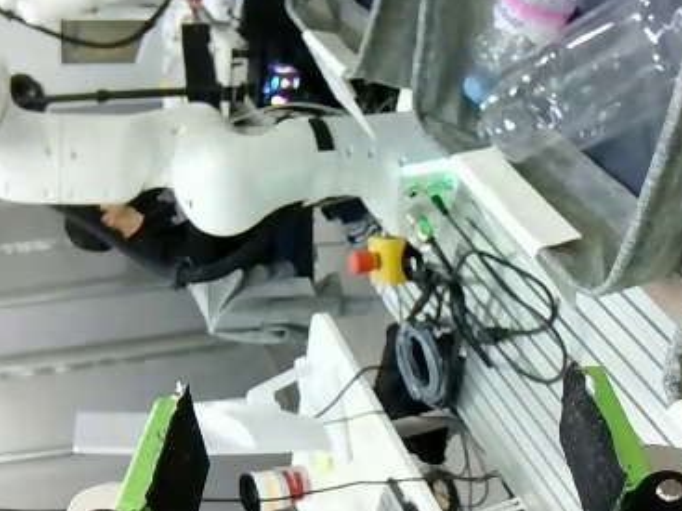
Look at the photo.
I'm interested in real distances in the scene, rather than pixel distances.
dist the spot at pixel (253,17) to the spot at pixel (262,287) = 1.05 meters
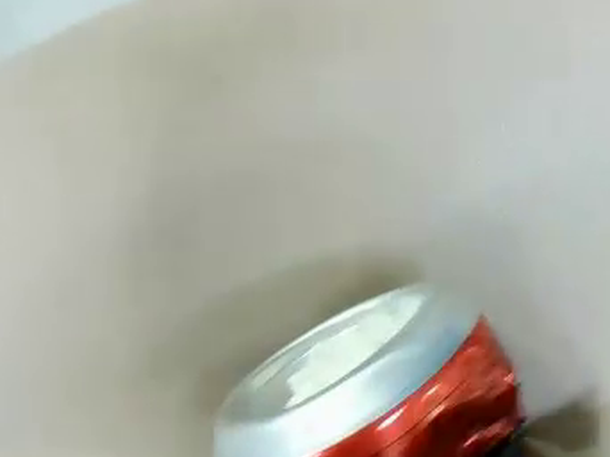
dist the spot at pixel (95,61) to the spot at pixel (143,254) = 0.04 meters
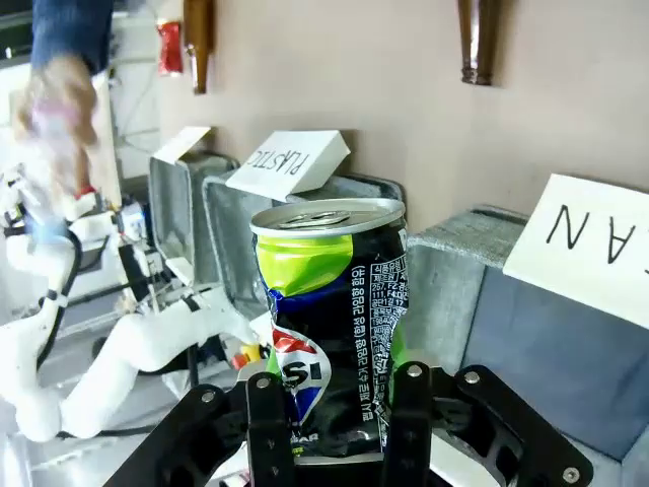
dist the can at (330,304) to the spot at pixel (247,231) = 0.49 meters
